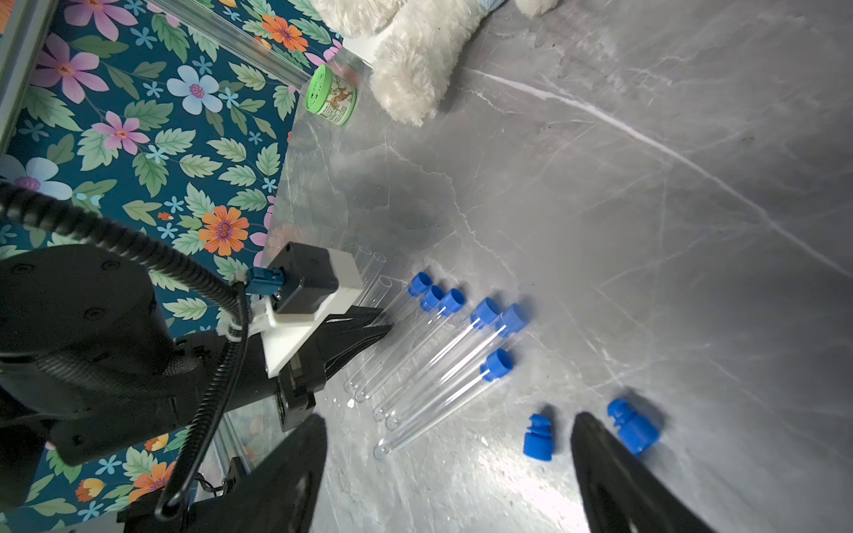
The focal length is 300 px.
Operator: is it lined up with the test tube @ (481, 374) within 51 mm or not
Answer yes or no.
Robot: No
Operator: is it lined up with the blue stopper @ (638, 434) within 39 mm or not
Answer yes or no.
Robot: No
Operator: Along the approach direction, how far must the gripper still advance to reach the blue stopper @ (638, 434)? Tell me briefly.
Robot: Approx. 27 mm.
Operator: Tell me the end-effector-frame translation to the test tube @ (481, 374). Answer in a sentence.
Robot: You'd move 26 mm right, 66 mm down and 85 mm forward.
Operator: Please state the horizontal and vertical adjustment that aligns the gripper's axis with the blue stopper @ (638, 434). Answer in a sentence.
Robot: Shift 89 mm right and 39 mm down.
